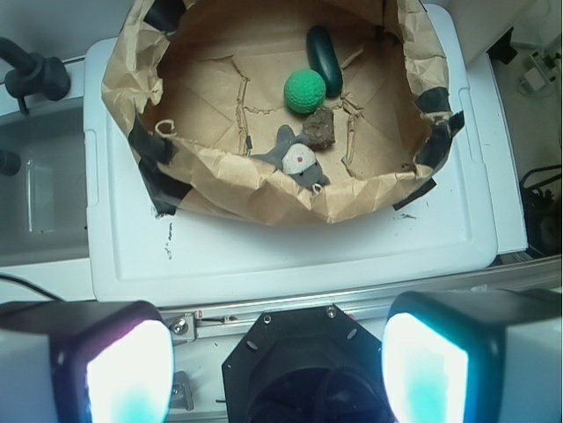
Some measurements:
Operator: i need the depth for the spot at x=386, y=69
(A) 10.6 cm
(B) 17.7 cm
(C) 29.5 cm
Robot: C
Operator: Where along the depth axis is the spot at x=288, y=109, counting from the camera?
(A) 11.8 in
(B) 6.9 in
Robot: A
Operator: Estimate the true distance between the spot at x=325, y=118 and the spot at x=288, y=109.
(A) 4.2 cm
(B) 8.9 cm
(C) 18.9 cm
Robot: A
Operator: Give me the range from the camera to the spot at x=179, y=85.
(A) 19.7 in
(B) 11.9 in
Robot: B
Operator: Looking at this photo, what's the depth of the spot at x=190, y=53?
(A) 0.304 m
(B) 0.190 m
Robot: A
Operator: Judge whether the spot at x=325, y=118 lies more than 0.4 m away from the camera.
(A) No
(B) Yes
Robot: A
